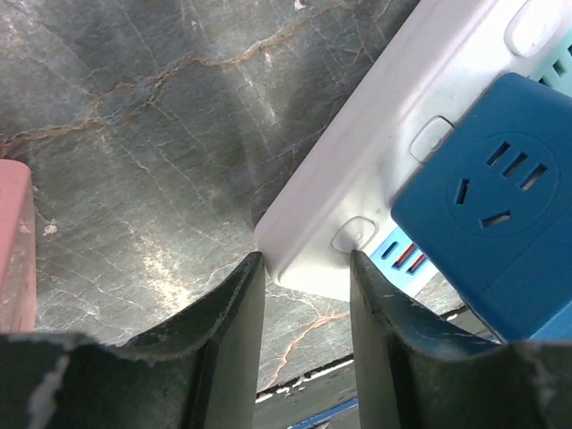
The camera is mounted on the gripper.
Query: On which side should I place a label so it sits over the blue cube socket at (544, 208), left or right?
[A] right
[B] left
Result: [A]
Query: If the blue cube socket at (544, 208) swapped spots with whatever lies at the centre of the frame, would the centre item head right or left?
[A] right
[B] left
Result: [A]
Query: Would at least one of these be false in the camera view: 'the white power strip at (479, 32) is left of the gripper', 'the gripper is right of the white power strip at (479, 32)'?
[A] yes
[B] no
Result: [A]
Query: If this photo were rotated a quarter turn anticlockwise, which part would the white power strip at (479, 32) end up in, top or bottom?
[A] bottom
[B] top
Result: [B]
